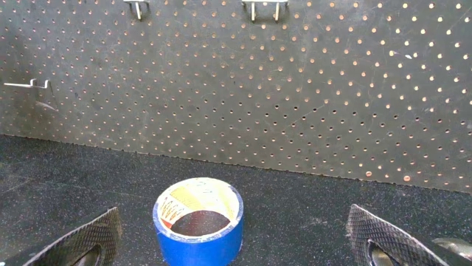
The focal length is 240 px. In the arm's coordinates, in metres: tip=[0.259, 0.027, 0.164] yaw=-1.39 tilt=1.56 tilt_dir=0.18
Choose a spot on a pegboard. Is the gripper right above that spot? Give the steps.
Pegboard: at (296, 88)
Spot straight below the gripper: below the image
Offset right in the image ≈ 0.078 m
Offset up in the image ≈ 0.243 m
Image right, in the arm's axes = (cos(yaw), sin(yaw)) = (cos(-1.39), sin(-1.39)) = (0.180, -0.984)
Image up, in the arm's axes = (-sin(yaw), cos(yaw)) = (0.984, 0.180)
Move = offset right × image right + offset up × image up = 0.078 × (0.180, -0.984) + 0.243 × (0.984, 0.180) = (0.253, -0.033) m
New position = tip + move = (0.259, 0.027) + (0.253, -0.033) = (0.512, -0.006) m
Length of the move = √(0.253² + (-0.033)²) = 0.255 m
Lined up (within 0.02 m)? 0.255 ≥ 0.02, so no
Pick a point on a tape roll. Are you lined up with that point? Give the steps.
Tape roll: at (199, 221)
Spot straight below the gripper: below the image
Offset right in the image ≈ -0.043 m
Offset up in the image ≈ 0.135 m
Image right, in the arm's axes = (cos(yaw), sin(yaw)) = (cos(-1.39), sin(-1.39)) = (0.180, -0.984)
Image up, in the arm's axes = (-sin(yaw), cos(yaw)) = (0.984, 0.180)
Move = offset right × image right + offset up × image up = -0.043 × (0.180, -0.984) + 0.135 × (0.984, 0.180) = (0.125, 0.067) m
New position = tip + move = (0.259, 0.027) + (0.125, 0.067) = (0.384, 0.094) m
Length of the move = √(0.125² + 0.067²) = 0.142 m
Lined up (within 0.02 m)? 0.142 ≥ 0.02, so no
